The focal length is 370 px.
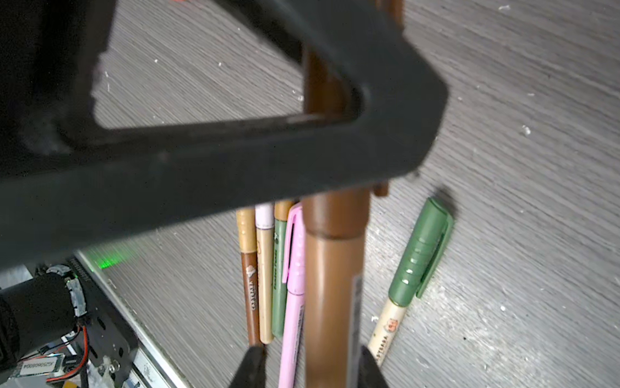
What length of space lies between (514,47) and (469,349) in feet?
0.48

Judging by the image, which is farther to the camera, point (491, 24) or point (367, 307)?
point (367, 307)

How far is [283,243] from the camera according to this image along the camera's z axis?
9.77 inches

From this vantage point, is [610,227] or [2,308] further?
[2,308]

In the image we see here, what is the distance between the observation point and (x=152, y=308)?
0.36 m

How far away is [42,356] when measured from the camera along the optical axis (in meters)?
0.38

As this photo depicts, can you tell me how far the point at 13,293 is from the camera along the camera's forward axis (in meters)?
0.36

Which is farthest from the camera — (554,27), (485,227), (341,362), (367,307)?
(367,307)

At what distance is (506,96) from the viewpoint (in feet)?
0.56

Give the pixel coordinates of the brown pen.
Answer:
(331, 306)

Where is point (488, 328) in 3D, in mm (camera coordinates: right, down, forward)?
(92, 64, 197)

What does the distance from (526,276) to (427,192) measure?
59 mm

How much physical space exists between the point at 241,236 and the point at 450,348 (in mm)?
143

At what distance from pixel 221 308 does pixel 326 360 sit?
0.25 metres

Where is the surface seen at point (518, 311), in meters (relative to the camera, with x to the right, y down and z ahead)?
(0.104, 0.053, 0.187)

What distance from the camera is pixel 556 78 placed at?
0.16 meters

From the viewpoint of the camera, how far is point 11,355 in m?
0.34

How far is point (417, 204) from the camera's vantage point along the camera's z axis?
204 mm
